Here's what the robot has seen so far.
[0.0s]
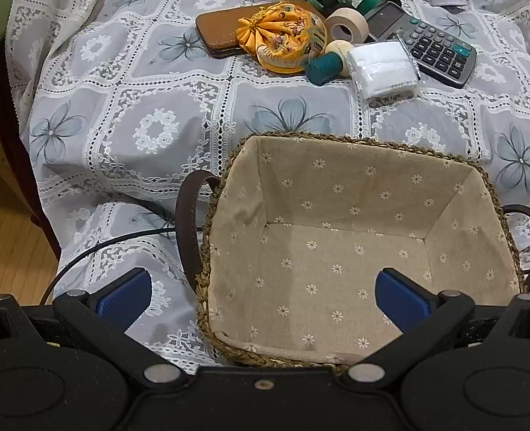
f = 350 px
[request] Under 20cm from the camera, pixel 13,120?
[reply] No
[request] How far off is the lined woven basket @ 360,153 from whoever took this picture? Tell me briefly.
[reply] About 28.2cm.
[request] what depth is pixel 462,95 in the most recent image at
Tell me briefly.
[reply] Roughly 30.2cm.
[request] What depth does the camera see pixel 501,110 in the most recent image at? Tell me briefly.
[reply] I'd estimate 29.1cm.
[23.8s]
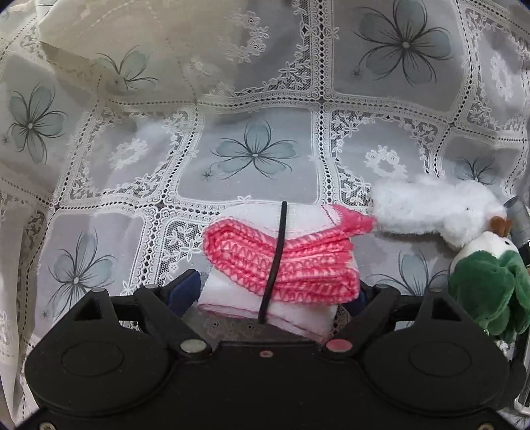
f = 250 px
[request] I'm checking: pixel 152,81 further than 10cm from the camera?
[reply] Yes
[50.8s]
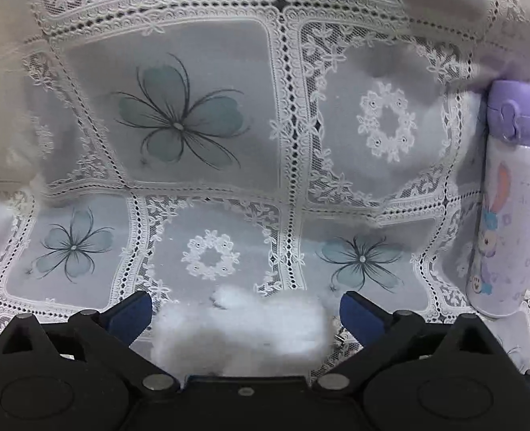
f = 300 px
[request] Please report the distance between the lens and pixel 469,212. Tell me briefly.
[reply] 20.8cm from the camera.
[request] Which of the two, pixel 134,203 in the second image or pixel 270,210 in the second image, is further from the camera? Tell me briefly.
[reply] Pixel 134,203 in the second image is more distant.
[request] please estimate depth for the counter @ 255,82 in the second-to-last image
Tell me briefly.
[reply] 19.0cm or so.
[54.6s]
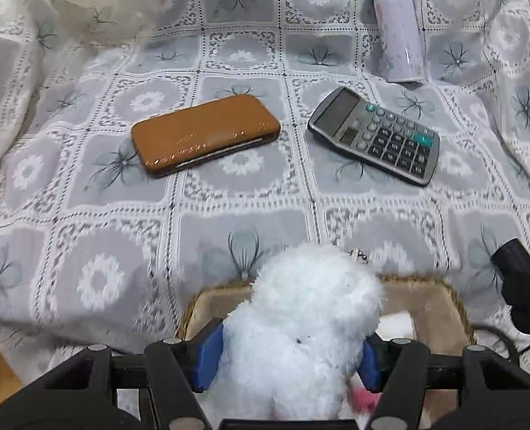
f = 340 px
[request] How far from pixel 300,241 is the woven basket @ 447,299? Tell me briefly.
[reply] Just about 14.4cm.
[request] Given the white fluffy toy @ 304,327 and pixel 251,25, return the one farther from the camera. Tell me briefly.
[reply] I think pixel 251,25.
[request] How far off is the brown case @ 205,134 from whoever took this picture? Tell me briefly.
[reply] Maybe 34.1cm.
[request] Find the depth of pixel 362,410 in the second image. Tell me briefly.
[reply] Somewhere near 3.6cm.
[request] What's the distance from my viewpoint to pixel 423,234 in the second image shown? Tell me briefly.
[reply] Depth: 16.3cm.
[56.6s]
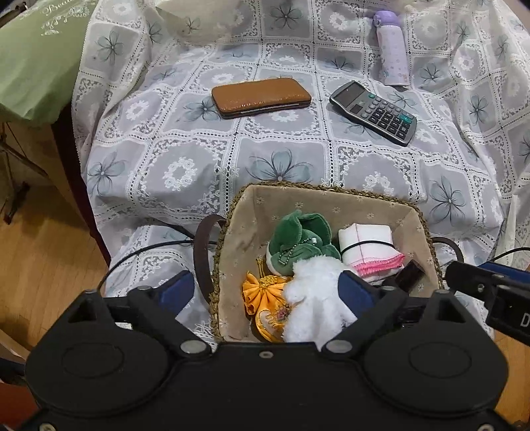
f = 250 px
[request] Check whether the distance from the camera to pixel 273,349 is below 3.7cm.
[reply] No
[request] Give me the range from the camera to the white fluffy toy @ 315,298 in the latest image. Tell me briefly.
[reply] Roughly 19.0cm from the viewpoint.
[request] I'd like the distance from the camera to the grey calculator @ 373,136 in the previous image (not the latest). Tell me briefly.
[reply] Close to 36.5cm.
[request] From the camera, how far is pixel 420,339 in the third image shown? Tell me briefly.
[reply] Looks like 7.9cm.
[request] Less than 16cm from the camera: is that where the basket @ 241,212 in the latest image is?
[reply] No
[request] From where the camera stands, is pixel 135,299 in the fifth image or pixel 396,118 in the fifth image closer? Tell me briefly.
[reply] I'd say pixel 135,299 in the fifth image.
